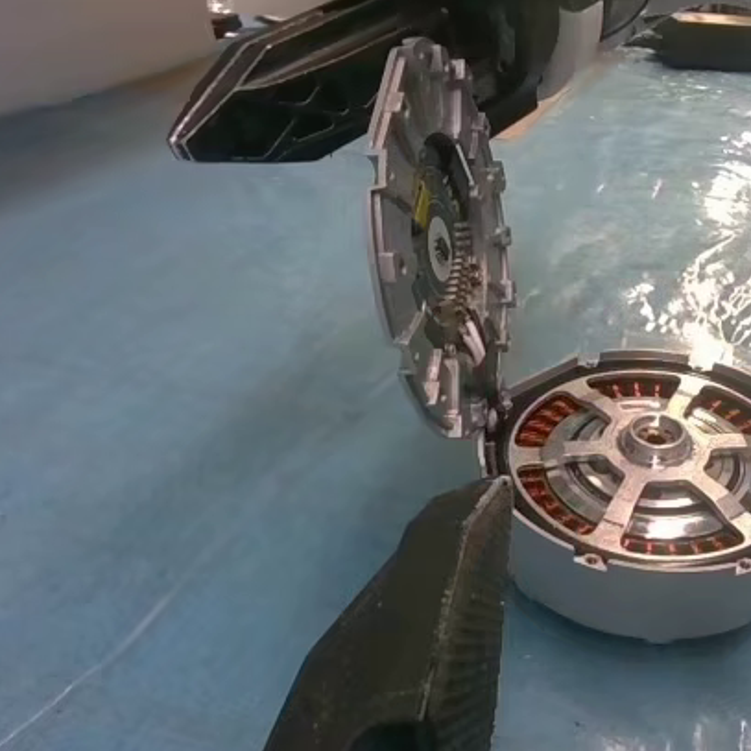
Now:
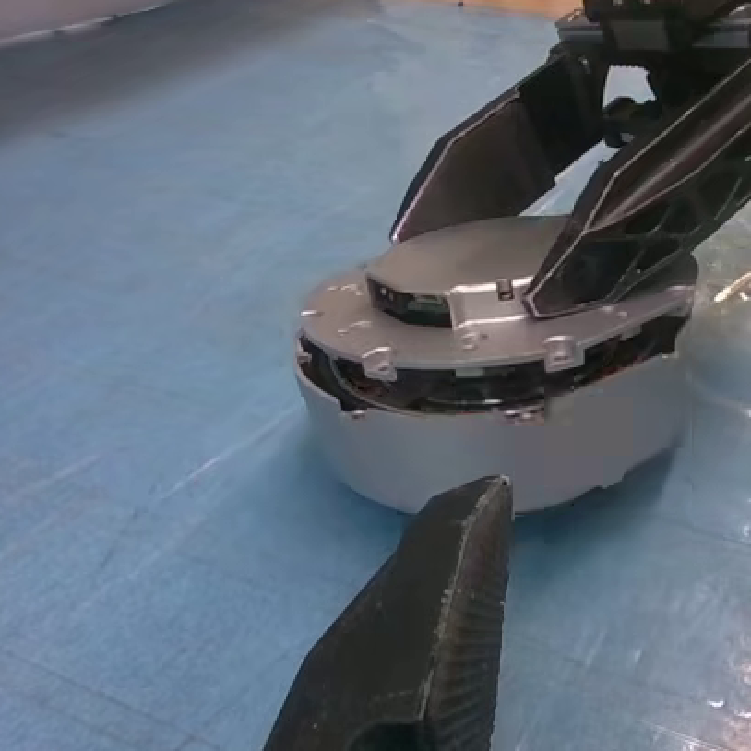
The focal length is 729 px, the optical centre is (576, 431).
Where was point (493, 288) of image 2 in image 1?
moved
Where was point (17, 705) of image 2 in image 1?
out of view
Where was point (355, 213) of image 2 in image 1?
[202, 378]
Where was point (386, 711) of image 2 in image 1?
on the gripper
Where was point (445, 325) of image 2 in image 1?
moved
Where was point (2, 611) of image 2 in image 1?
out of view
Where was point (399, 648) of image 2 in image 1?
on the gripper
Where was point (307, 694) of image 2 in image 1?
on the gripper
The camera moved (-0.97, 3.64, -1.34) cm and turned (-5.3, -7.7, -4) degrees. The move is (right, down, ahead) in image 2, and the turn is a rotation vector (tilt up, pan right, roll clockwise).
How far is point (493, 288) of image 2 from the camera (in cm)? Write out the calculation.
In image 1: it moved, so can't triangulate
Depth by eye ~ 14.7 cm
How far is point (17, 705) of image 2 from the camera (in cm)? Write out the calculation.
In image 1: out of view, so can't triangulate
Depth by eye ~ 13.5 cm
